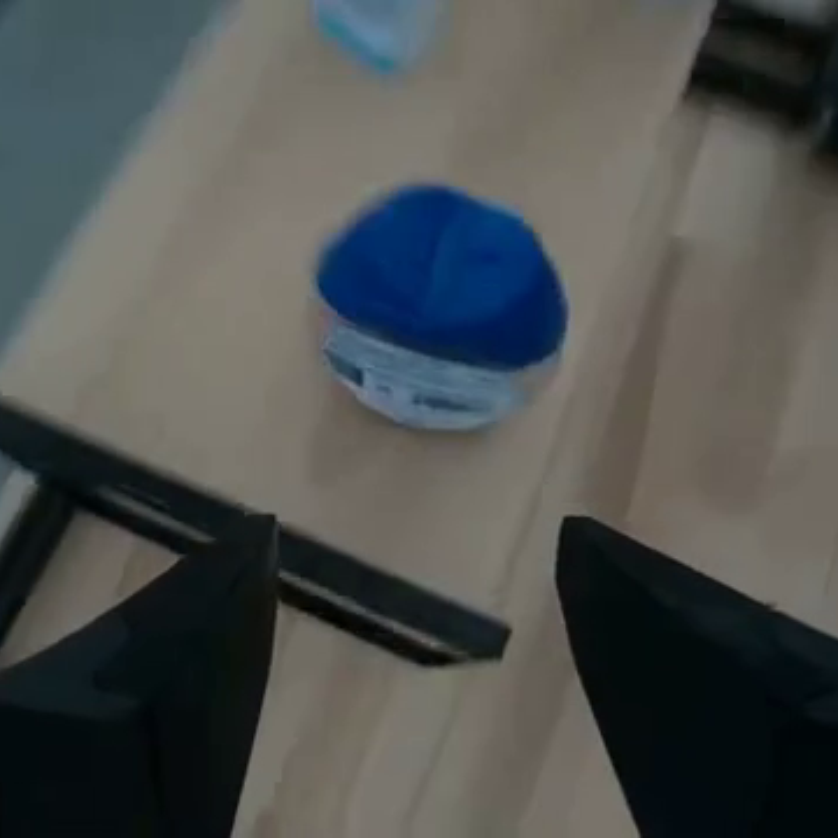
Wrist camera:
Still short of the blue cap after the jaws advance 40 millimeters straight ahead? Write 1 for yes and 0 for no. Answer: 1
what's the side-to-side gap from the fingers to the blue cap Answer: 9 millimeters right
